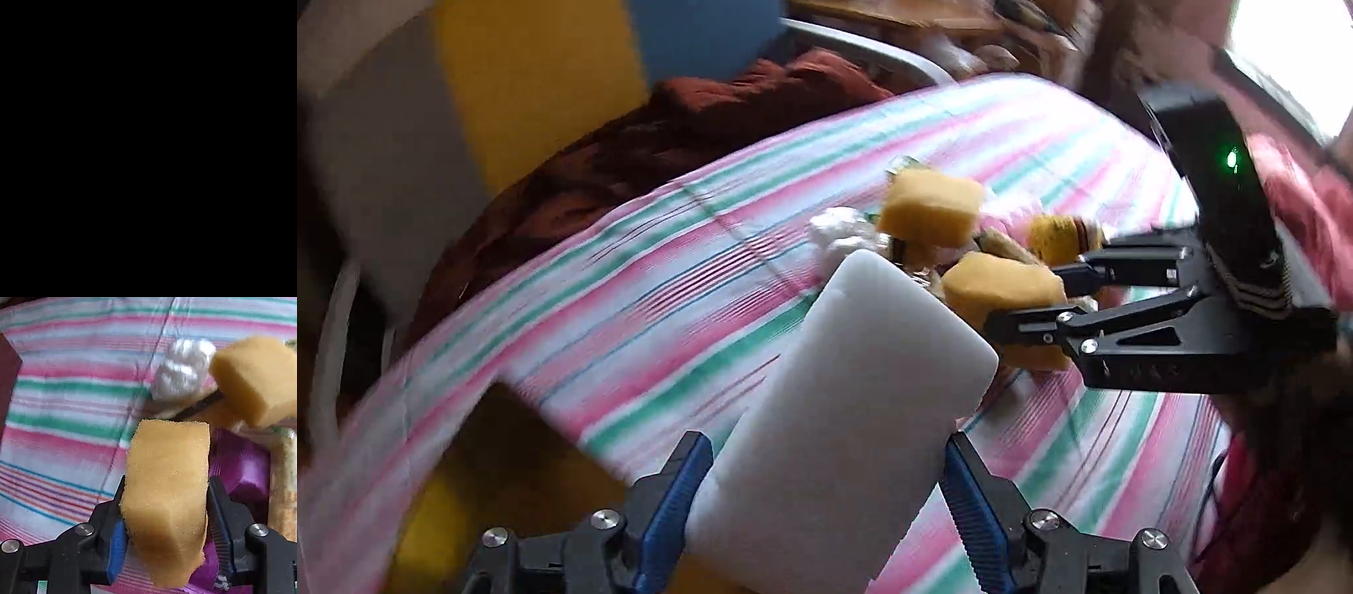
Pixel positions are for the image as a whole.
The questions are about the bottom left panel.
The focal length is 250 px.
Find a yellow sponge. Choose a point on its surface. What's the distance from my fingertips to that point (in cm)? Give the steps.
Where the fingertips would meet: pixel (172, 483), depth ≈ 12.9 cm
Yellow sponge: pixel (168, 497), depth ≈ 8.9 cm
Ahead = object depth − fingertip depth = 8.9 − 12.9 = -4.0 cm
Right of the fingertips ≈ -0.2 cm
Down from the fingertips ≈ -0.6 cm
Total distance = √(ahead² + right² + down²) = √((-4.0)² + (-0.2)² + (-0.6)²) = 4.0 cm
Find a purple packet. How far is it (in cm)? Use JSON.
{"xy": [243, 461], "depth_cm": 14.9}
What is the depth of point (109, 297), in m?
0.35
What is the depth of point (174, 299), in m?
0.32
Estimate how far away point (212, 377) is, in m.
0.19
